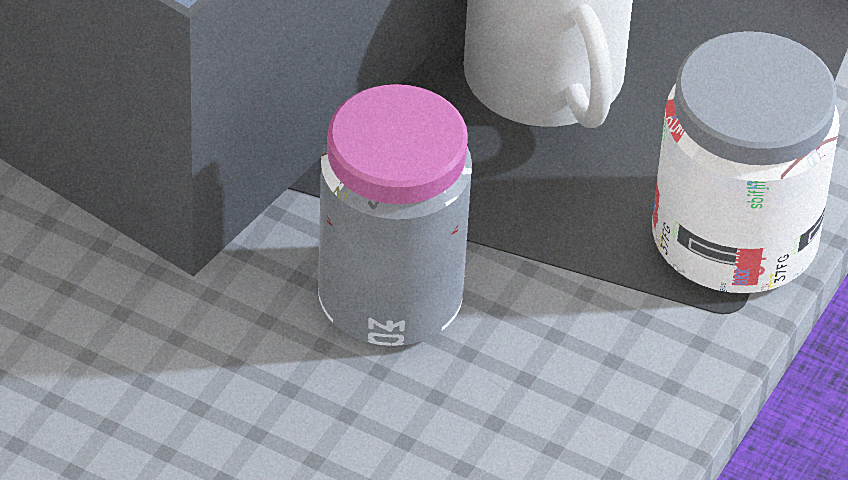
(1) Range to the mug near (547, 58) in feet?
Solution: 5.9 feet
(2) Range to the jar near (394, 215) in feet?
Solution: 5.5 feet
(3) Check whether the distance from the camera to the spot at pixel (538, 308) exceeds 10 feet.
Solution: no
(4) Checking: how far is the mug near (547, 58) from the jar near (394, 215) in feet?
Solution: 0.5 feet
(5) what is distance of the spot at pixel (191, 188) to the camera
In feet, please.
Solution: 5.7 feet
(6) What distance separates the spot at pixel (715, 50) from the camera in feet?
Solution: 5.7 feet
